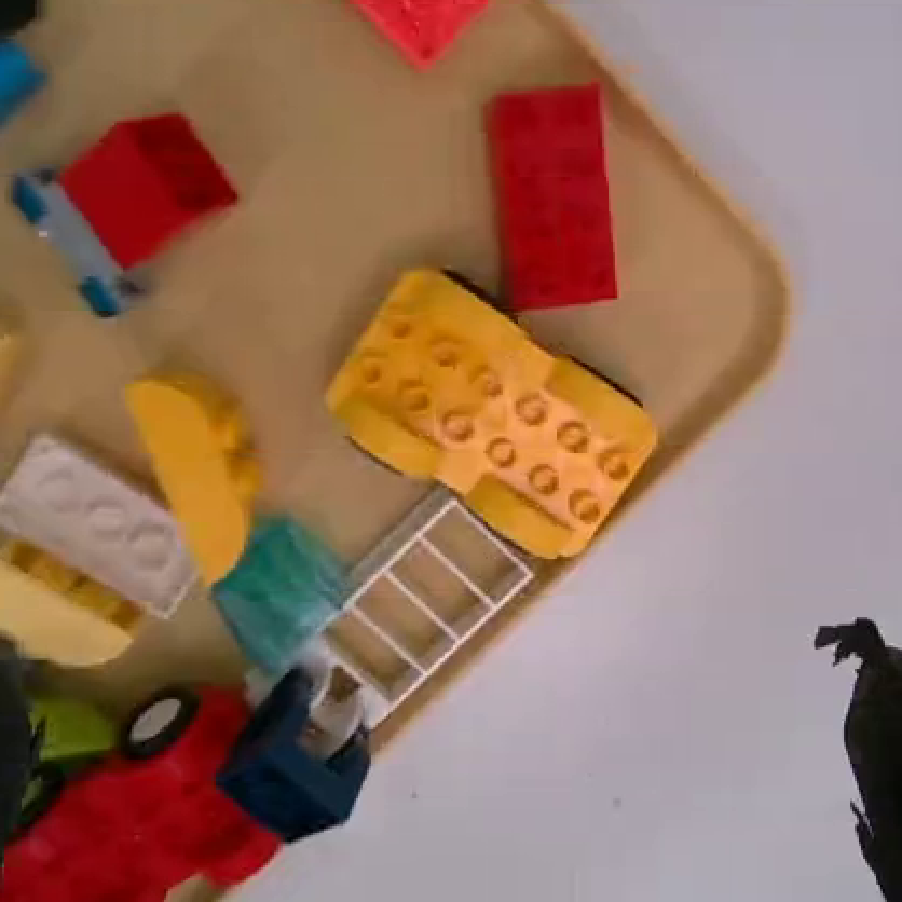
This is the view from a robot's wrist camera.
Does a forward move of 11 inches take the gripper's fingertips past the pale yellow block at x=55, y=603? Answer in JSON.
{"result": true}
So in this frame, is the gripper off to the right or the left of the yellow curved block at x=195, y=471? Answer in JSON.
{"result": "right"}
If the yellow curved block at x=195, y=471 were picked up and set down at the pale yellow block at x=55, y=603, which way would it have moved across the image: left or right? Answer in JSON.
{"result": "left"}
